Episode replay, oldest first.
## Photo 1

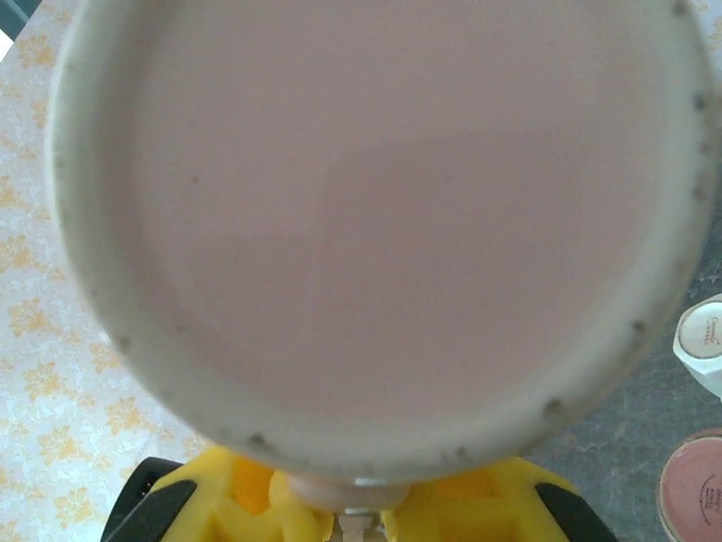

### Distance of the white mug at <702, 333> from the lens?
0.322 m

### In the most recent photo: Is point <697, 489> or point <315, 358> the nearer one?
point <315, 358>

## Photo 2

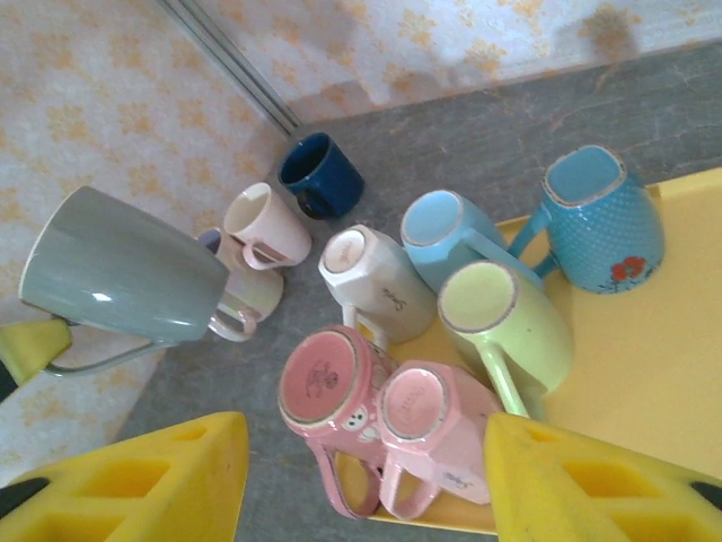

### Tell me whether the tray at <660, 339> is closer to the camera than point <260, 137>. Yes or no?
yes

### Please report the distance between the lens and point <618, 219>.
0.295 m

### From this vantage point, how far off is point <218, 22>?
0.723 m

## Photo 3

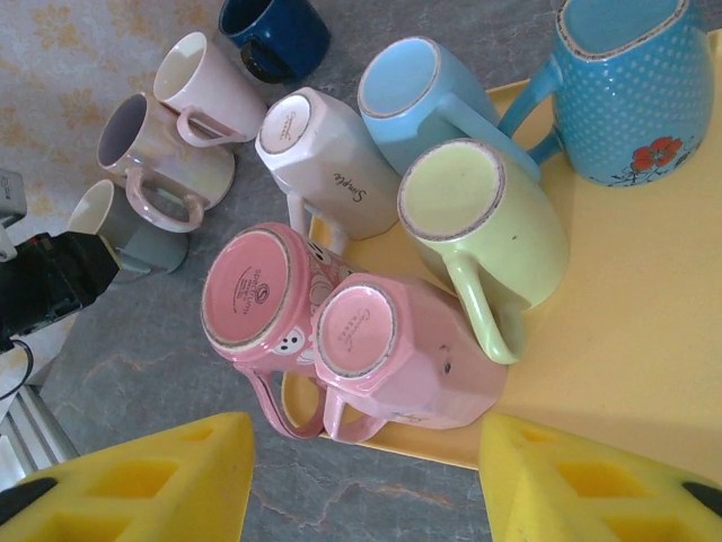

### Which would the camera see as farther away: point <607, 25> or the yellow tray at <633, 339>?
the yellow tray at <633, 339>

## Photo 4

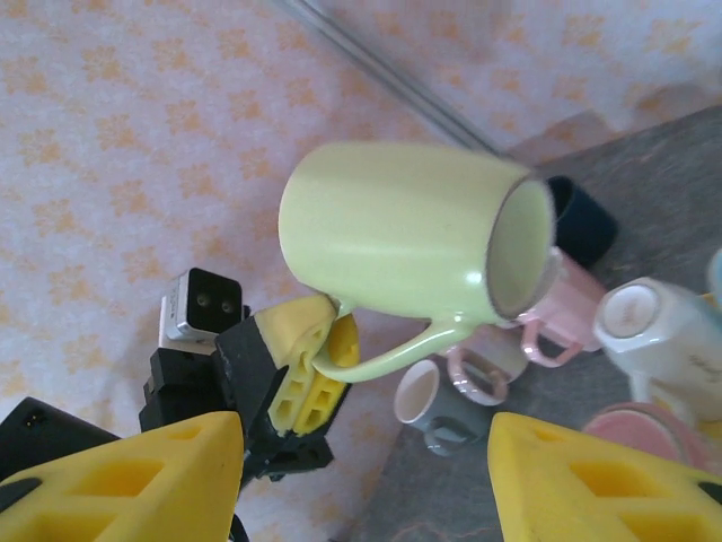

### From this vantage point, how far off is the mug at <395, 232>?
0.169 m

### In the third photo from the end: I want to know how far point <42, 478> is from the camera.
0.064 m

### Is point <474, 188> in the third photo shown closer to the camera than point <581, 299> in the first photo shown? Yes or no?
no

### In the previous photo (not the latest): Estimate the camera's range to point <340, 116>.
0.290 m

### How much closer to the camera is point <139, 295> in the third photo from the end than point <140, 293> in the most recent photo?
0.360 m

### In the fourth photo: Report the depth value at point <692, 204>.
0.465 m

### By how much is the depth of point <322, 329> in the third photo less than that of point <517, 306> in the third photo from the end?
0.057 m

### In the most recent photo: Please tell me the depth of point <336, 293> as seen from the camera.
0.205 m

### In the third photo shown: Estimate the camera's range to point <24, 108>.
0.552 m

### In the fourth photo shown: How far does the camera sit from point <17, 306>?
0.573 m

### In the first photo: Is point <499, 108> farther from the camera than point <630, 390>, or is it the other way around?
point <630, 390>

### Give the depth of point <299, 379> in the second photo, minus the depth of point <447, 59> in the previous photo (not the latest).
0.084 m

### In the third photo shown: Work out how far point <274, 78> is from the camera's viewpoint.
0.466 m

